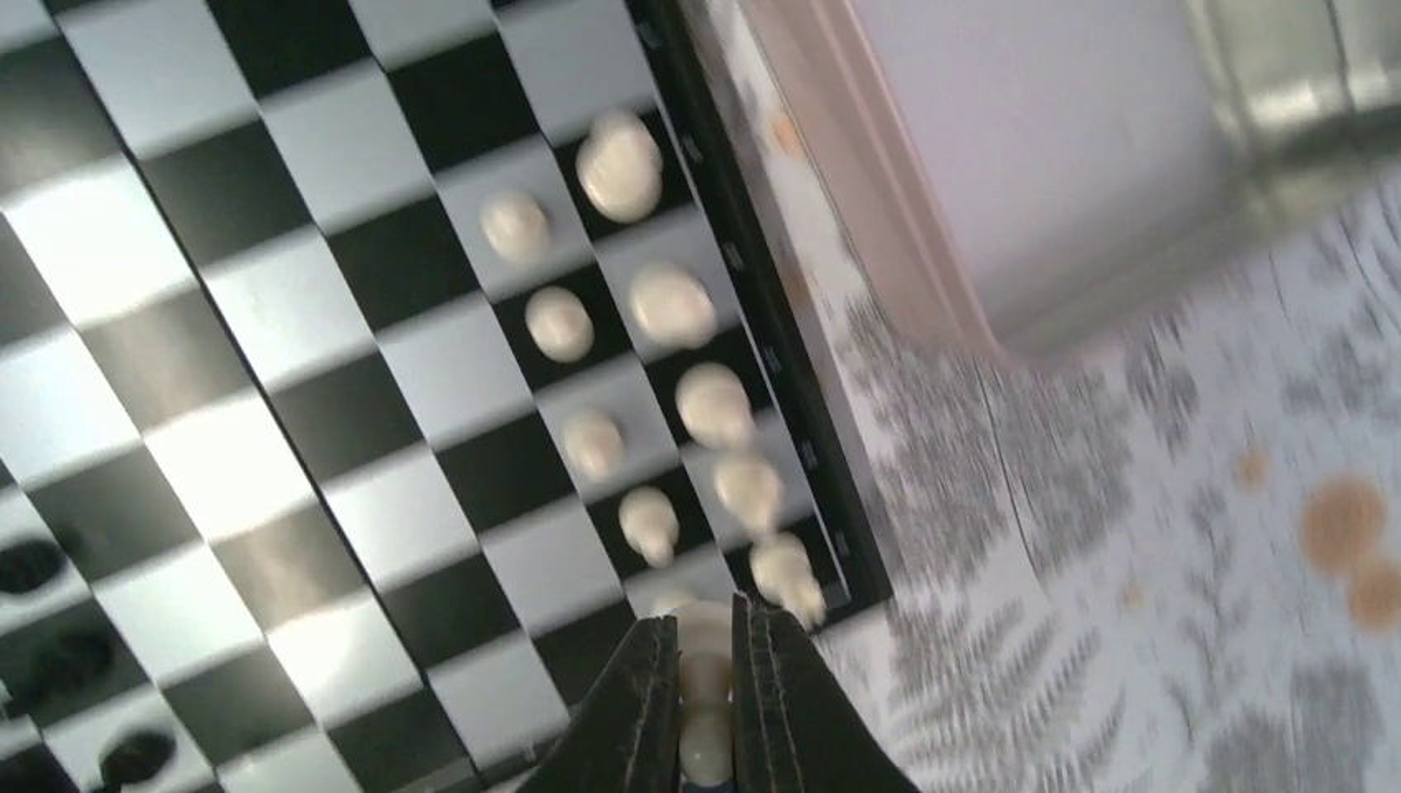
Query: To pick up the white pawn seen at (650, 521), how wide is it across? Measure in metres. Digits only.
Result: 0.016
